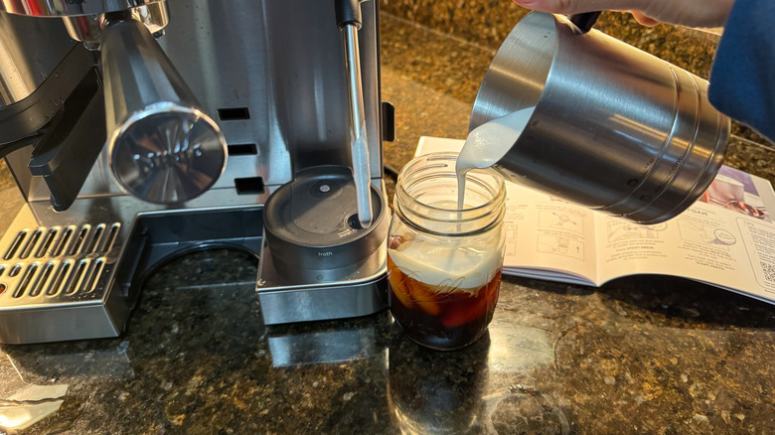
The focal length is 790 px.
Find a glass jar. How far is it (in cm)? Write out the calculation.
Position in the image: (445, 252)
Opposite edges: (441, 348), (447, 153)
Span in pixels = √((447 − 441)² + (348 − 153)²) = 195 px
True span ≈ 13.1 cm
Depth = focal length × true span / span in pixels = 790 × 13.1 / 195 = 53.1 cm
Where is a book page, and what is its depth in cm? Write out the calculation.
Position in the image: (539, 230)
Opposite edges: (421, 137), (596, 278)
Span in pixels = √((596 − 421)² + (278 − 137)²) = 225 px
True span ≈ 18.3 cm
Depth = focal length × true span / span in pixels = 790 × 18.3 / 225 = 64.3 cm
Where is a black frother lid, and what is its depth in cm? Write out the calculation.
Position in the image: (321, 221)
Opposite edges: (264, 224), (385, 217)
Span in pixels = √((385 − 264)² + (224 − 217)²) = 121 px
True span ≈ 8.5 cm
Depth = focal length × true span / span in pixels = 790 × 8.5 / 121 = 55.5 cm
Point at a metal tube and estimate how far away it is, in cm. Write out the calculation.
Position in the image: (358, 125)
Opposite edges: (350, 24), (366, 226)
Span in pixels = √((366 − 350)² + (226 − 24)²) = 203 px
True span ≈ 12.7 cm
Depth = focal length × true span / span in pixels = 790 × 12.7 / 203 = 49.4 cm
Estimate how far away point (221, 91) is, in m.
0.562
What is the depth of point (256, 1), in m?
0.524
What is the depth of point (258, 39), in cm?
54.0
